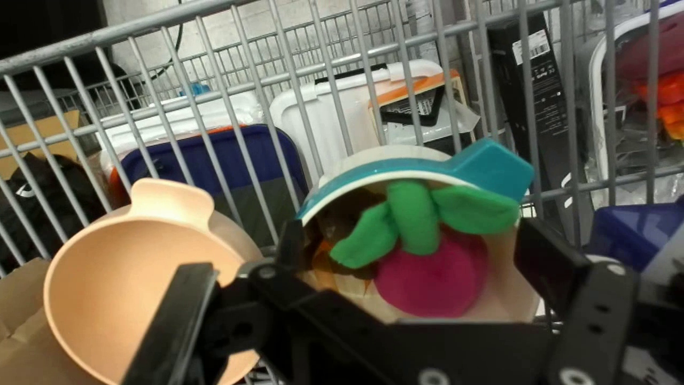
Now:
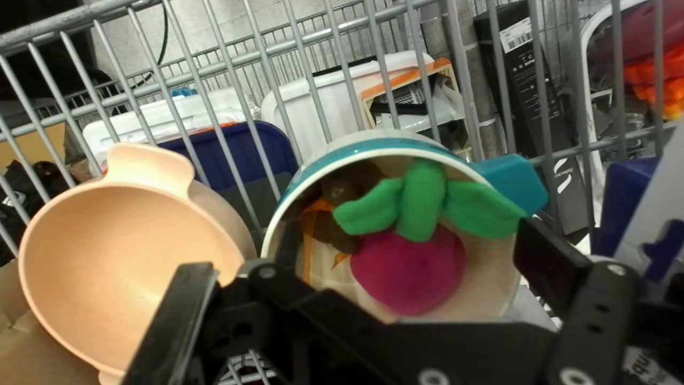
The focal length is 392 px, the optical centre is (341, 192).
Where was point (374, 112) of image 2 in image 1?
[383, 120]
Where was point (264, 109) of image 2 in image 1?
[272, 112]
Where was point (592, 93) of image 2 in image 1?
[605, 108]
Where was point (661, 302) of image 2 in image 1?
on the gripper
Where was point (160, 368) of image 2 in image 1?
on the gripper
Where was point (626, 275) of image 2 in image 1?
on the gripper
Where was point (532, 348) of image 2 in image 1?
on the gripper
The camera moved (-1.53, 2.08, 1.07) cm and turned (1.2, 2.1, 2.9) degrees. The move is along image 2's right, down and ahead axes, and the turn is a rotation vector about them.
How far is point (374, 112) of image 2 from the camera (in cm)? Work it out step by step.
Same point in image 1: (383, 120)
Lens distortion: small
Without the rotation = (383, 120) rotated by (-1.2, -2.1, -2.9) degrees = (365, 127)
Disparity in y = 127 - 112 = 15 px
Pixels from centre = 127 - 192 = -65 px
Depth = (focal length * move down - pixels from centre * move ahead) / disparity = (392 * 2.08 - (-65) * 1.07) / 15 = (815.36 - (-69.55)) / 15 = 884.91 / 15 = 59.0 cm
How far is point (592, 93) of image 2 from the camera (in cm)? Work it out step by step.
Same point in image 1: (605, 108)
Lens distortion: small
Without the rotation = (605, 108) rotated by (-1.2, -2.1, -2.9) degrees = (579, 106)
Disparity in x = 579 - 592 = -13 px
Pixels from centre = 579 - 341 = 238 px
Depth = (focal length * move right - pixels from centre * move ahead) / disparity = (392 * (-1.53) - 238 * 1.07) / (-13) = (-599.76 - 254.66) / (-13) = -854.42 / (-13) = 65.7 cm
